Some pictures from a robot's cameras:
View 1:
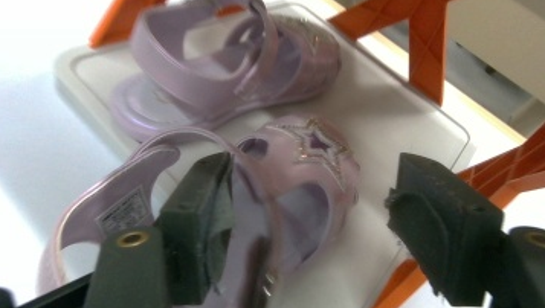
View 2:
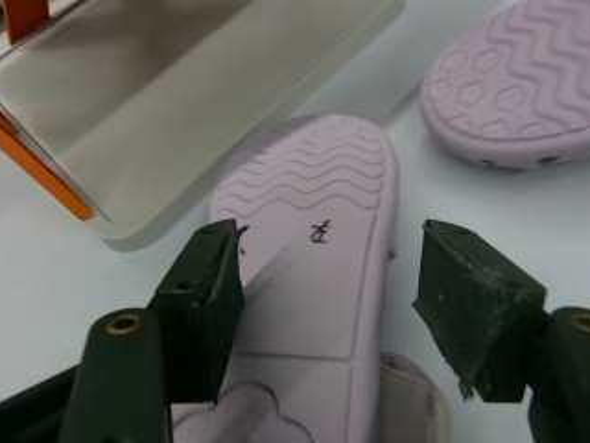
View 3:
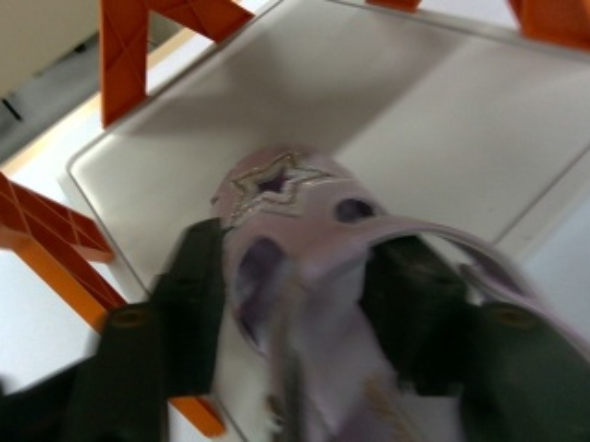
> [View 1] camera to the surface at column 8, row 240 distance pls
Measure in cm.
Roughly 15.0cm from the viewpoint.
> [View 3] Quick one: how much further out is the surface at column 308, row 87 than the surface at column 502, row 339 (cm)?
18.6cm farther.
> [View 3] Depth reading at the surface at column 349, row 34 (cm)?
Its depth is about 27.1cm.
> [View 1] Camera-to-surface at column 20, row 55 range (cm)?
The depth is 21.3cm.
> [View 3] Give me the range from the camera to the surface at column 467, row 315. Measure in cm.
It's about 7.3cm away.
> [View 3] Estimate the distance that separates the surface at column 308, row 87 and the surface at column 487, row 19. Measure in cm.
Looks like 11.5cm.
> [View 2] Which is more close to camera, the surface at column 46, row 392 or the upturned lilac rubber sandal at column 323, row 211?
The surface at column 46, row 392 is the nearer one.
